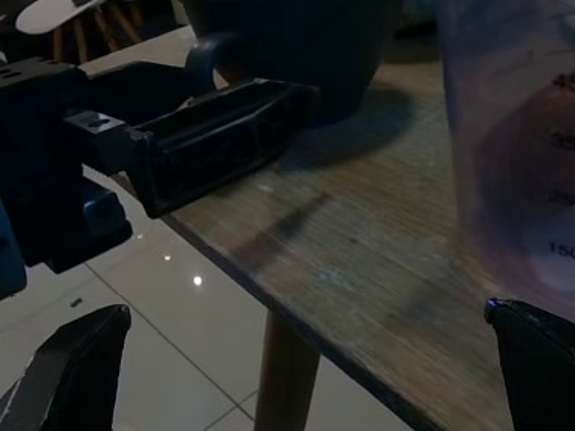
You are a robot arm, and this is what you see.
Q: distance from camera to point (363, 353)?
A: Its depth is about 5.9 inches.
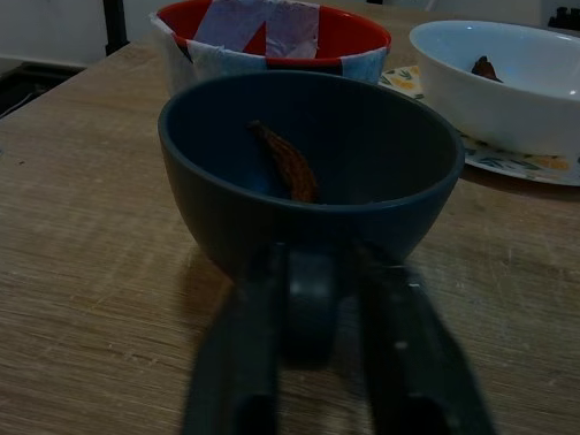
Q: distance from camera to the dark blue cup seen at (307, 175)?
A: Its depth is about 7.0 inches.
